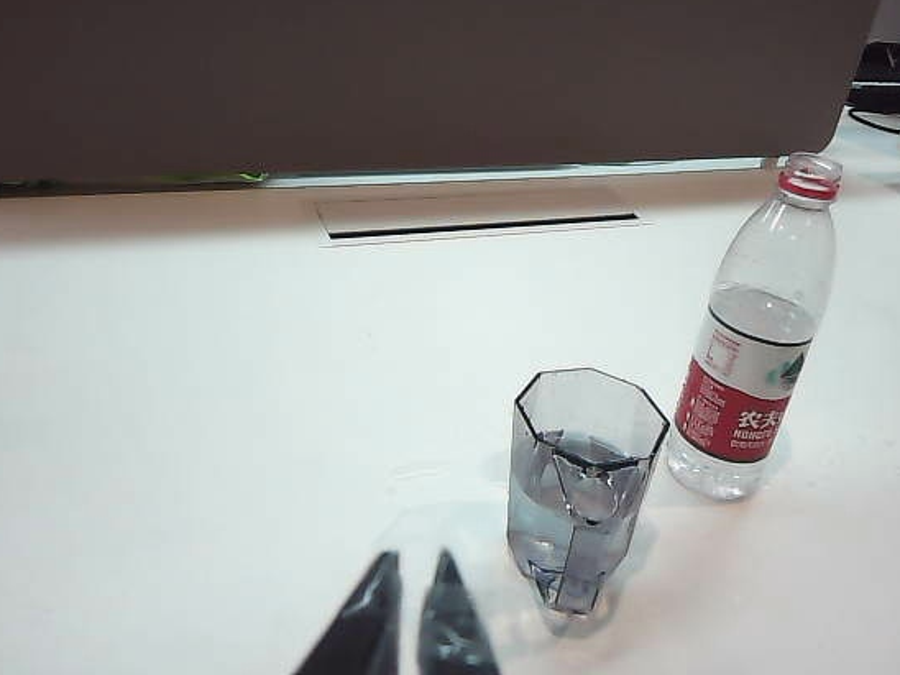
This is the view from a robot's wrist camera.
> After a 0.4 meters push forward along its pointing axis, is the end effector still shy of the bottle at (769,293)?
No
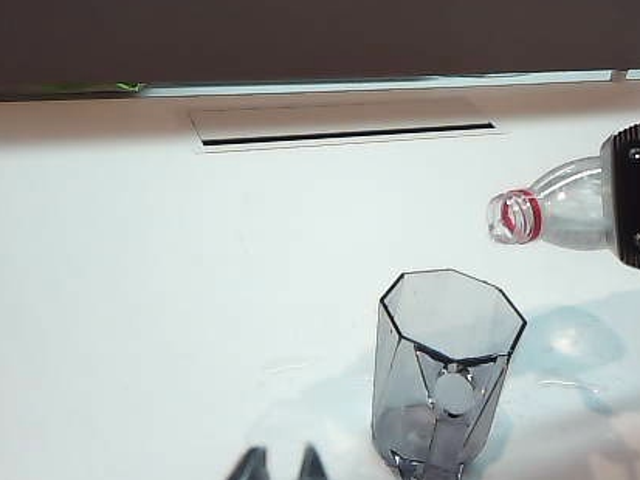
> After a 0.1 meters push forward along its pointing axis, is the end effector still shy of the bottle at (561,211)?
Yes
